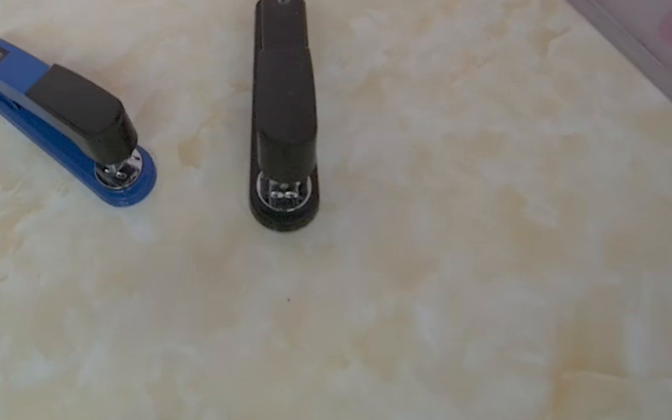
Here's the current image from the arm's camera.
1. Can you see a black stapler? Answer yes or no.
Yes.
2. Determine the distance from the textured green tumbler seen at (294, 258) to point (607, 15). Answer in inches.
Not visible.
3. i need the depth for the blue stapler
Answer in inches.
10.5
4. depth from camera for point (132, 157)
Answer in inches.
12.3
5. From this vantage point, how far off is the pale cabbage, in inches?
Not in the image.
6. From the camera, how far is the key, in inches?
Key not found.
